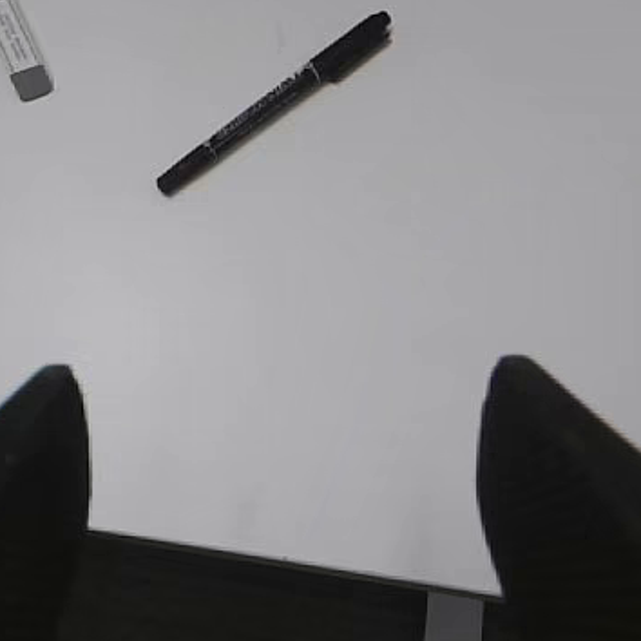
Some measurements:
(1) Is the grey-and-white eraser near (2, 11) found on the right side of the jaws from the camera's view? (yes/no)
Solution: No.
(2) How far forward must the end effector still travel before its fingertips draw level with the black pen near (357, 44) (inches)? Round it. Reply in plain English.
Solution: Along the gripper's pointing direction, the black pen near (357, 44) lies ahead of the fingertips by 12 inches.
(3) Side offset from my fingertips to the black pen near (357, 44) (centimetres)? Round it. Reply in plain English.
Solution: Taken left-right from the claw, the black pen near (357, 44) is located 4 centimetres to the right.
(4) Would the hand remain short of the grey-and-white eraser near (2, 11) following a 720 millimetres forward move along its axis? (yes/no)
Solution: No.
